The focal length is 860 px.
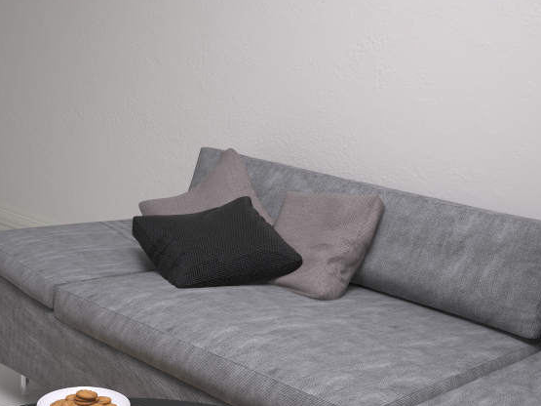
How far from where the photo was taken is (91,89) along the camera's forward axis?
164 inches

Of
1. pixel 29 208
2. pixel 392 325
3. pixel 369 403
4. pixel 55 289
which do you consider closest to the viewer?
pixel 369 403

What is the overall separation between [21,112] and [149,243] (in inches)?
88.7

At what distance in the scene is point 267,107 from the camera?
11.2 ft

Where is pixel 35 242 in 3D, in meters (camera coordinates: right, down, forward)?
(-0.72, 0.12, 2.70)

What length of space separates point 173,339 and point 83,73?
2.37 m

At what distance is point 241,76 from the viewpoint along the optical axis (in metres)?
3.51

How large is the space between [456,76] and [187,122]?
1.32 m

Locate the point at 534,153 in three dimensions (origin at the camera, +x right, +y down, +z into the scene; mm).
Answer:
(825, -154, 2672)

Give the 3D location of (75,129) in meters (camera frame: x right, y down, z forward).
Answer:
(-0.94, -0.35, 4.28)

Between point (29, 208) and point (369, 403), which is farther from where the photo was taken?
point (29, 208)

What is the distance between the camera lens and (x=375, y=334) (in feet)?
7.26

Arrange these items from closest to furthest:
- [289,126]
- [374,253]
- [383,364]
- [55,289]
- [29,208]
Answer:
[383,364] < [55,289] < [374,253] < [289,126] < [29,208]

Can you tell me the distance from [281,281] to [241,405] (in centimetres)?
64

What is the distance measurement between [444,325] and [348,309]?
0.27 m

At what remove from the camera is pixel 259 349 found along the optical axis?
6.68 ft

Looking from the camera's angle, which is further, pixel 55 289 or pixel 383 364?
pixel 55 289

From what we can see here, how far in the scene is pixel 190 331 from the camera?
215 centimetres

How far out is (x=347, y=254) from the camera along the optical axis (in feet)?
8.41

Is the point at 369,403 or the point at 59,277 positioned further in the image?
the point at 59,277

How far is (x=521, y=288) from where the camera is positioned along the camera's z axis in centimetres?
232

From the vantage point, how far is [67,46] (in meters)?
4.27

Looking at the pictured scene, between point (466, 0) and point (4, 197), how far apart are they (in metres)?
2.91
